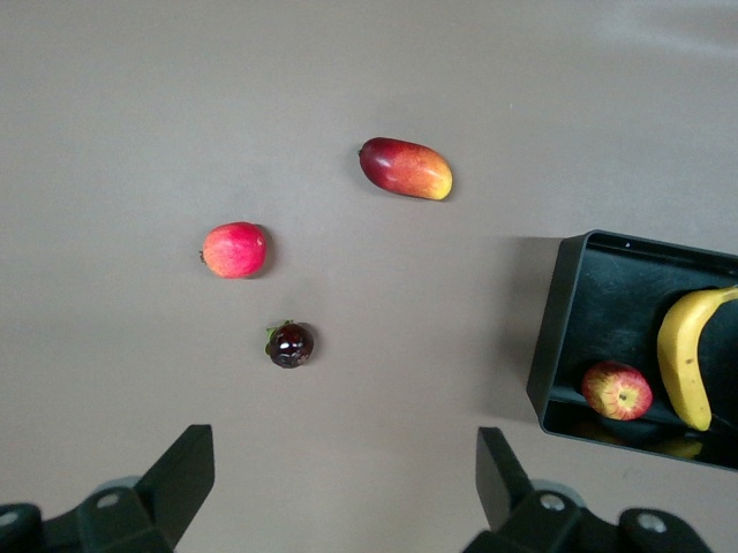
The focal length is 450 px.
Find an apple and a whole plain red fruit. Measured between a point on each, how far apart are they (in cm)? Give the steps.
Apple: pixel (616, 391), depth ≈ 54.1 cm
Whole plain red fruit: pixel (234, 248), depth ≈ 55.9 cm
Difference across the image ≈ 50.2 cm
Depth difference = 55.9 - 54.1 = 1.8 cm
Straight-line distance = sqrt(difference across the image^2 + depth difference^2) = sqrt(50.2^2 + 1.8^2) = 50.2 cm
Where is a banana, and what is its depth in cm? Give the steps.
Location: (683, 325)
Opposite edges: (677, 412), (703, 290)
Size in the image = sqrt((703 - 677)^2 + (412 - 290)^2) = 125 px
Actual size ≈ 16.1 cm
Depth = focal length * actual size / size in the image = 450 * 16.1 / 125 = 58.0 cm
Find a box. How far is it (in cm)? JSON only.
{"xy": [616, 282], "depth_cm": 59.0}
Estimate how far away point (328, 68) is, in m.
0.589
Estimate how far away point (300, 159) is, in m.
0.605
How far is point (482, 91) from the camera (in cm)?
57.7
